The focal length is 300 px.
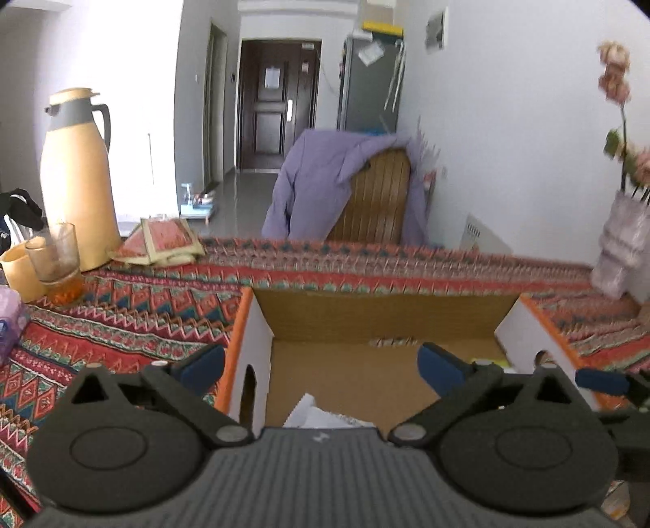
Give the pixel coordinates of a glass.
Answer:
(56, 260)

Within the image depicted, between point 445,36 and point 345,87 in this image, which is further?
point 345,87

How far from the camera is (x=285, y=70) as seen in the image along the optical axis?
3.748 metres

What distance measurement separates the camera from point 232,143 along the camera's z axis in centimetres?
410.3

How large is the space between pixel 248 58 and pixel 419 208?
410.1 cm

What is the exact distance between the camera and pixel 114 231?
45.0 cm

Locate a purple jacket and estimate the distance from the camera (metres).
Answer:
(315, 182), 1.038 metres

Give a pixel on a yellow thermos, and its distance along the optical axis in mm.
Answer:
[77,174], 345 mm

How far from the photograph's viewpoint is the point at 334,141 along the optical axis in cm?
102.6

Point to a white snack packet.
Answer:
(320,416)

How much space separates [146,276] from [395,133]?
9.355 feet

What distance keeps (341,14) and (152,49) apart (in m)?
2.820

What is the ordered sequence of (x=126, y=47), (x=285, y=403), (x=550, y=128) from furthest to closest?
(x=126, y=47) → (x=550, y=128) → (x=285, y=403)

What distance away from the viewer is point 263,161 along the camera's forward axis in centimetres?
436.1

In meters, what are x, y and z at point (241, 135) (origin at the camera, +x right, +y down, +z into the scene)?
(-1.214, -2.040, 4.152)

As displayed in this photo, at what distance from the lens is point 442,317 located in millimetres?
329

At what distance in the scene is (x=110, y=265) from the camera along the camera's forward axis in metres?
0.429

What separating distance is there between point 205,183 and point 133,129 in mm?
1254

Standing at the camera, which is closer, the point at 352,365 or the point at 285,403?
the point at 285,403

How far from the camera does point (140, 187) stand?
7.620 feet

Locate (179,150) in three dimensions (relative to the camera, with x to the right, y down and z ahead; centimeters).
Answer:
(-126.7, -107.4, 234.2)
